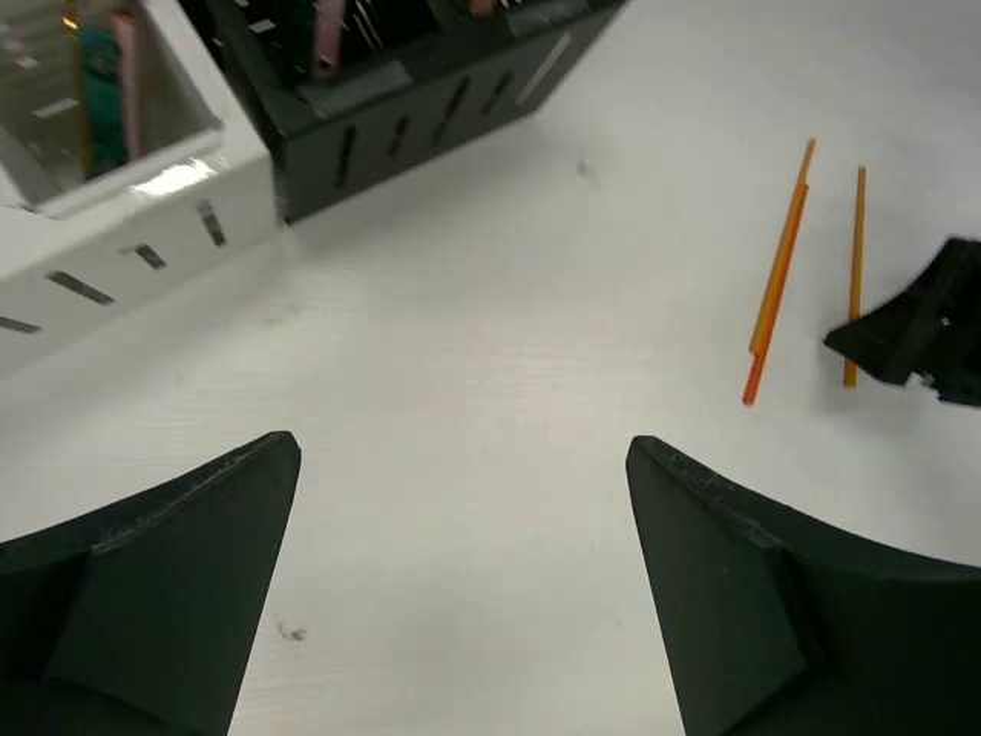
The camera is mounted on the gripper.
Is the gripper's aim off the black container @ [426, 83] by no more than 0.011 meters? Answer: Nope
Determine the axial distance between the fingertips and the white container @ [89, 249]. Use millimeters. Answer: 97 millimeters
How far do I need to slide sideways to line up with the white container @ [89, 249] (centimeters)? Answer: Left: 14.4 centimeters
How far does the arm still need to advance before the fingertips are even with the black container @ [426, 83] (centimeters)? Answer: 18.0 centimeters
